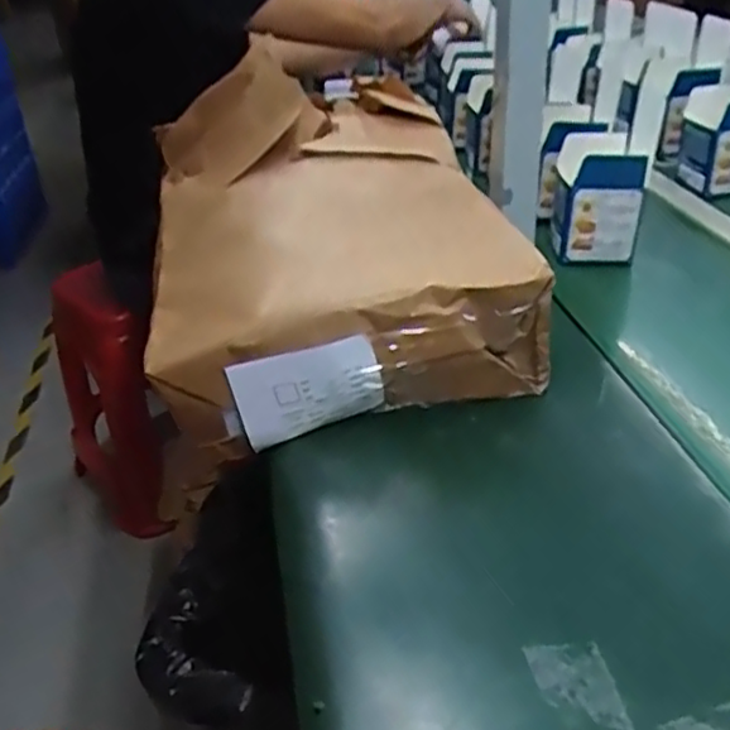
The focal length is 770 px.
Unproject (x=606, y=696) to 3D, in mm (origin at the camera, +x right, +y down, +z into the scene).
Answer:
(133, 183, 426)

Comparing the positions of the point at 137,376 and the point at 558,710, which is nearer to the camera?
the point at 558,710

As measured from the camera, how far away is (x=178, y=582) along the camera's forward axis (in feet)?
2.489

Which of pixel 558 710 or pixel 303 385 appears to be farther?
pixel 303 385

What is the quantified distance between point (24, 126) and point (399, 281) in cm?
175.8

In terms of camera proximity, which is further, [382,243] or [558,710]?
[382,243]

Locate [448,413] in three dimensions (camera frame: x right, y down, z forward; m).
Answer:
(0.069, 0.040, 0.633)

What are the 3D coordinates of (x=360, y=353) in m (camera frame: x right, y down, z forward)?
(-0.003, -0.009, 0.588)

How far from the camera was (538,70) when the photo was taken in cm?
72.1

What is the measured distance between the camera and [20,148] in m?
2.042

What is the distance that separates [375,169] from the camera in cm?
76.7

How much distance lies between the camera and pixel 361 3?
1.022m

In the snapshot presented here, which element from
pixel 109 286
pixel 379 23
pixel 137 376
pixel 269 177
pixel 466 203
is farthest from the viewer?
pixel 137 376

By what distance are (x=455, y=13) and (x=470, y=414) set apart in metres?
0.904

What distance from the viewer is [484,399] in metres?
0.643

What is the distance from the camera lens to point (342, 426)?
2.056 ft

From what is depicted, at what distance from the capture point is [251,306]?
1.944ft

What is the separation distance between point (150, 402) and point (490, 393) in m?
1.134

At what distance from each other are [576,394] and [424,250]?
17.3cm

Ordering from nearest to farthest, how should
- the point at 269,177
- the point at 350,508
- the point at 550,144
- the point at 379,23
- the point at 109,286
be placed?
the point at 350,508
the point at 269,177
the point at 550,144
the point at 379,23
the point at 109,286

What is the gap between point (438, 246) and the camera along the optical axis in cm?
62.4

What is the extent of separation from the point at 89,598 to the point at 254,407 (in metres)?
0.908

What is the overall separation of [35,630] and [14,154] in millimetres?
1309
